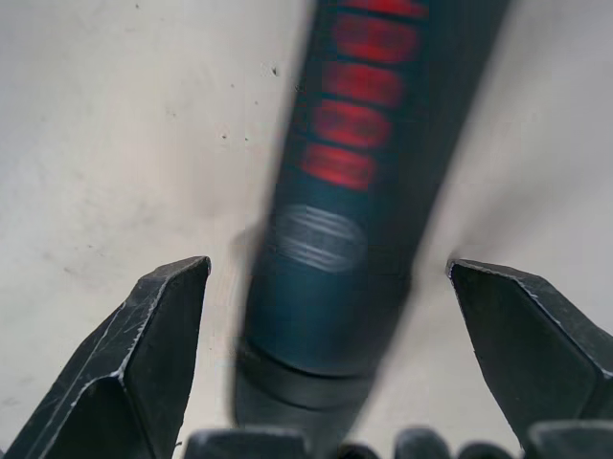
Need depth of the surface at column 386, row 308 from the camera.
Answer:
That's 8.6 cm.
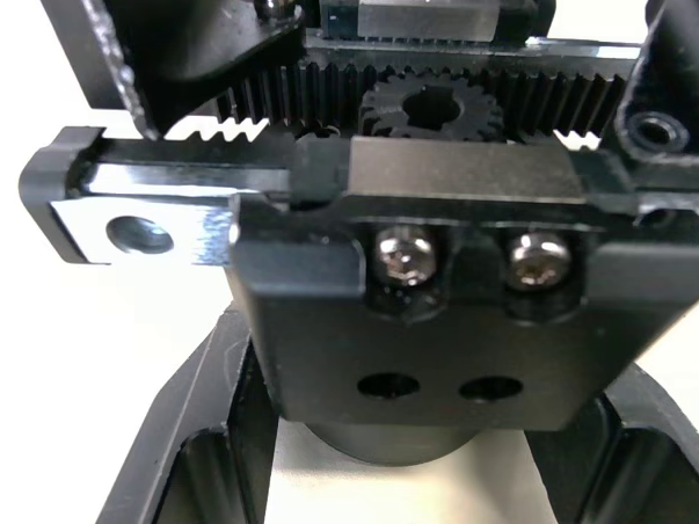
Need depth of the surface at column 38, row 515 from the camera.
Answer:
That's 8.2 cm.
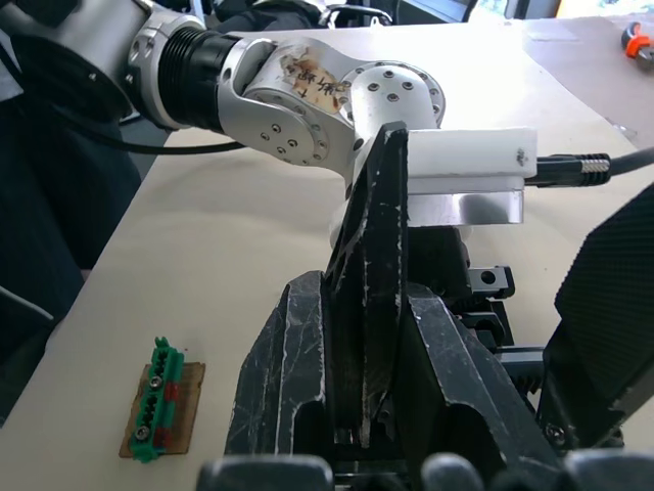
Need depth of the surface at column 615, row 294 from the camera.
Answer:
That's 7.6 cm.
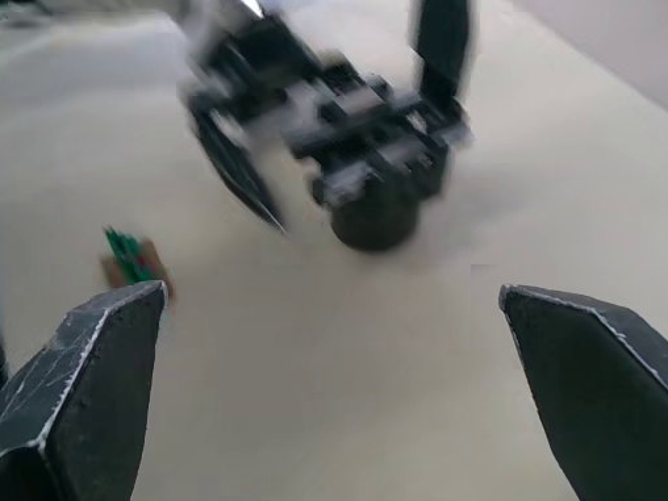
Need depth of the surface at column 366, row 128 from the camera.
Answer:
That's 22.1 cm.
